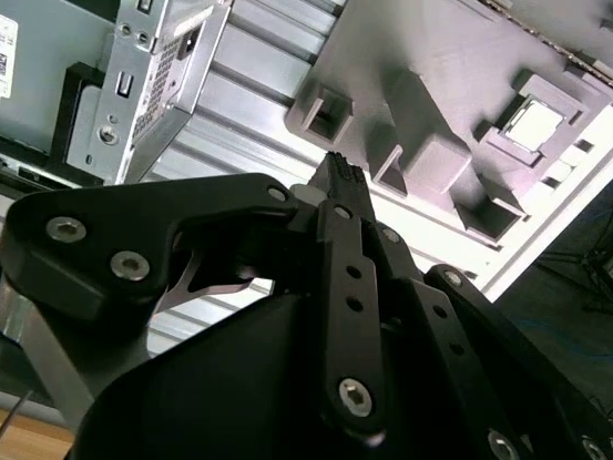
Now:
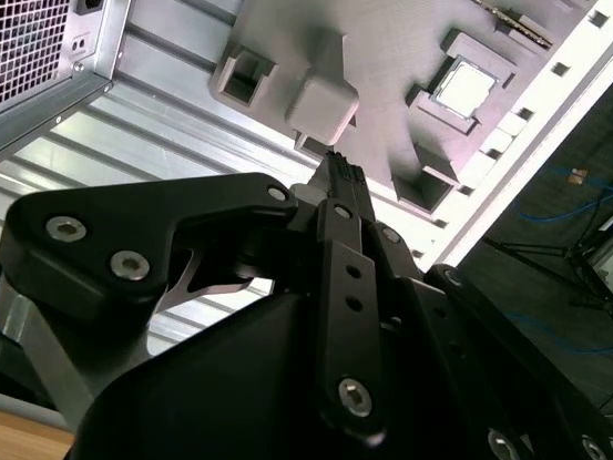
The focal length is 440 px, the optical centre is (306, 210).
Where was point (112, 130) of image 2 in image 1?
[186, 159]
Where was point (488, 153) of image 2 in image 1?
[546, 182]
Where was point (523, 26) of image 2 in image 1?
[597, 70]
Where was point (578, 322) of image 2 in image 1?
[590, 326]
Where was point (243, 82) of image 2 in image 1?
[323, 119]
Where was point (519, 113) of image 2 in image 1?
[579, 145]
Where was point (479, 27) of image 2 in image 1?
[549, 68]
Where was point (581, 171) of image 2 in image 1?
hidden
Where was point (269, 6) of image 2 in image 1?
[351, 47]
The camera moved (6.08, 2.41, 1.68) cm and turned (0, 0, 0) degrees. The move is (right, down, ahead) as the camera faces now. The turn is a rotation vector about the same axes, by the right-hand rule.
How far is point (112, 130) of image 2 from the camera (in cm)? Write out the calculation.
Match in image 1: (186, 159)
Lens distortion: small
Without the rotation = (186, 159) rotated by (0, 0, 0) degrees = (186, 159)
Parallax in x = 186 - 112 = 74 px
Pixels from centre = 186 - 306 = -120 px
Depth = (focal length × move right - pixels from centre × move ahead) / parallax = (440 × 6.08 - (-120) × 1.68) / 74 = (2675.2 - (-201.6)) / 74 = 2876.8 / 74 = 38.9 cm
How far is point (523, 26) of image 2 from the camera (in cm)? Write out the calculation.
Match in image 1: (597, 70)
Lens distortion: small
Without the rotation = (597, 70) rotated by (0, 0, 0) degrees = (597, 70)
Parallax in x = 597 - 523 = 74 px
Pixels from centre = 597 - 306 = 291 px
Depth = (focal length × move right - pixels from centre × move ahead) / parallax = (440 × 6.08 - 291 × 1.68) / 74 = (2675.2 - 488.88) / 74 = 2186.32 / 74 = 29.5 cm
